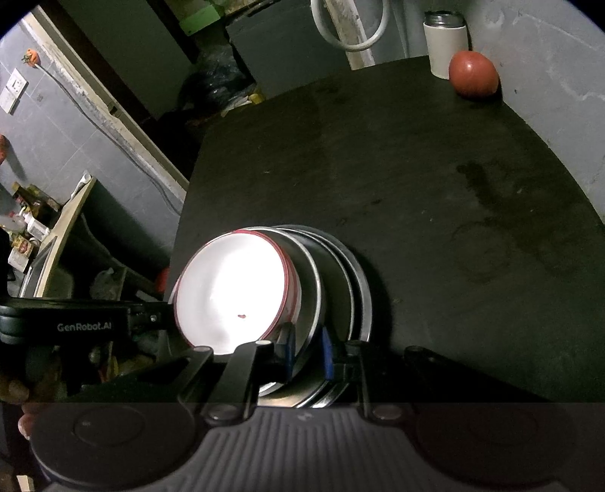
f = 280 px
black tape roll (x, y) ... not in this picture
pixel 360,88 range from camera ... 378 millimeters
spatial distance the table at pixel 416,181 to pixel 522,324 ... 166 millimeters
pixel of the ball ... 473,75
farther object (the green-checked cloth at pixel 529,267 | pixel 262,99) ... not in view
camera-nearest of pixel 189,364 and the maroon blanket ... not in this picture
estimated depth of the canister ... 281 millimeters
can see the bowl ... yes
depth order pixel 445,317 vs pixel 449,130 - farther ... pixel 449,130
